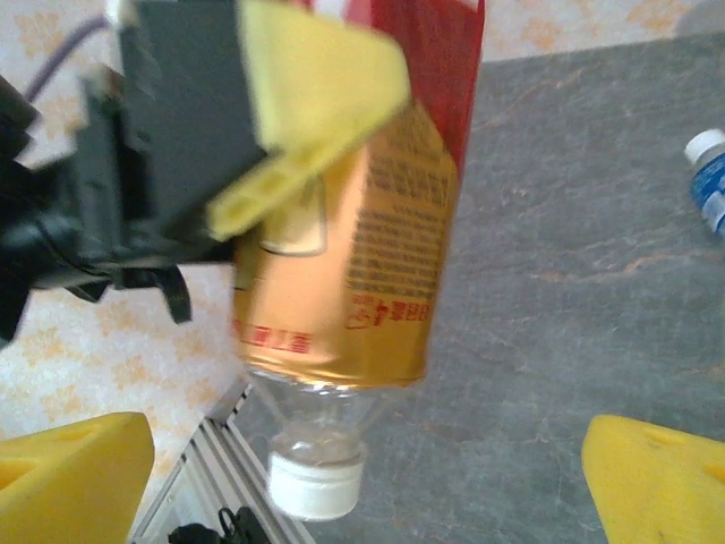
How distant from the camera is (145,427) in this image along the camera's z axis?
0.093 meters

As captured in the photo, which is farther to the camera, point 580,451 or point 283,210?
point 580,451

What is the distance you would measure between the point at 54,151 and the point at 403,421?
545 millimetres

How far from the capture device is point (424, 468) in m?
0.464

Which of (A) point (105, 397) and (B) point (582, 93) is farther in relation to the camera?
(A) point (105, 397)

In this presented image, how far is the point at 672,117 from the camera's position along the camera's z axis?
0.454 meters

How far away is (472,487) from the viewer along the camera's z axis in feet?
1.383

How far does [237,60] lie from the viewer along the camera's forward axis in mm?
96

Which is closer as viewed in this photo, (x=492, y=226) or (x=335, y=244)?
(x=335, y=244)

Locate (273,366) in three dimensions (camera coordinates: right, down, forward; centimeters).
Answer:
(-2.5, 2.6, 11.9)

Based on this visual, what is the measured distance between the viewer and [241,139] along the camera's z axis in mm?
96

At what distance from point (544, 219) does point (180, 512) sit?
70.6 centimetres

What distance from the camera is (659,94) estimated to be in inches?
18.68

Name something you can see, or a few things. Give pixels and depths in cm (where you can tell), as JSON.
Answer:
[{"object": "blue-labelled bottle", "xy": [710, 176]}, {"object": "cap", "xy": [317, 482], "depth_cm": 13.4}, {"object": "held bottle", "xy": [363, 227], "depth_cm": 11.6}]

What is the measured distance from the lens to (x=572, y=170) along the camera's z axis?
1.658 feet

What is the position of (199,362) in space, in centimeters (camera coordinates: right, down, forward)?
(-28.6, 16.0, 75.4)

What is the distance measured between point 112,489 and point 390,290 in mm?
74

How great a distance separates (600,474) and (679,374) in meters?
0.339
